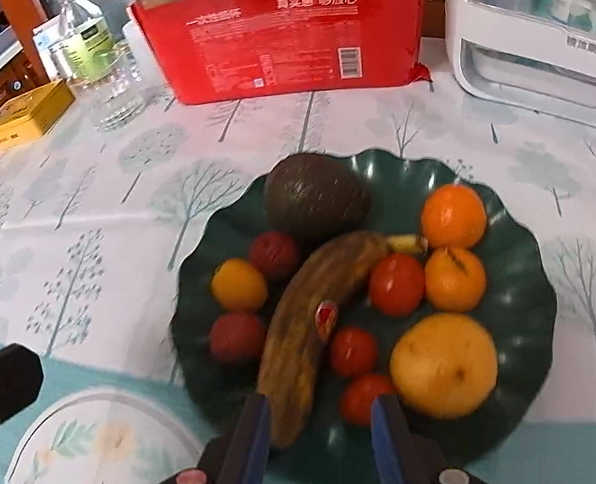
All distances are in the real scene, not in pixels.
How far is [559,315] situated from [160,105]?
48.5 cm

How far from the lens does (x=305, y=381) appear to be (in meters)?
0.190

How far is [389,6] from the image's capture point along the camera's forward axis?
1.047 feet

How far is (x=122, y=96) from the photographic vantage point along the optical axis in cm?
44.6

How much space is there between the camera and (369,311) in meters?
0.237

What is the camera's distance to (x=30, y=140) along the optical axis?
0.515m

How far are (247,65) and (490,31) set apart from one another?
24.5 centimetres

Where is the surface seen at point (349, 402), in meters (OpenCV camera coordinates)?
(0.027, 0.084, 0.192)

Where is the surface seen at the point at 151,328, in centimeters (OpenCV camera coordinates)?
(-10.7, 6.0, 26.5)

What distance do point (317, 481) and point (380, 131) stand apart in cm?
30.1

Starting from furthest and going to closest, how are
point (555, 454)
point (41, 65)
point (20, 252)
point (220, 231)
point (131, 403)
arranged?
point (41, 65) → point (20, 252) → point (220, 231) → point (131, 403) → point (555, 454)

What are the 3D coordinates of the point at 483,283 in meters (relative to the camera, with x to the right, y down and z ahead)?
(0.108, 0.022, 0.211)

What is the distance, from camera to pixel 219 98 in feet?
1.411

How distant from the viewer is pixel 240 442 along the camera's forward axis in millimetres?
87

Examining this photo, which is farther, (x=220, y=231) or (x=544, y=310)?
(x=220, y=231)

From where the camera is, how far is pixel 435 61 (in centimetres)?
43.5

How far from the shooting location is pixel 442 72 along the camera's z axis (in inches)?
16.35

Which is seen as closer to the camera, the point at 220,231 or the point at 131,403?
the point at 131,403

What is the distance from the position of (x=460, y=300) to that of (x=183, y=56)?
360 mm

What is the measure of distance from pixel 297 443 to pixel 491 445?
0.103m

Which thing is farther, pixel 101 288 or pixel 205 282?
pixel 101 288

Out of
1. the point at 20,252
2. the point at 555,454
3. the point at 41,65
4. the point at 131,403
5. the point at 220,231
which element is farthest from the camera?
the point at 41,65

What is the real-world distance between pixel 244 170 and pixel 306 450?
24.5 cm
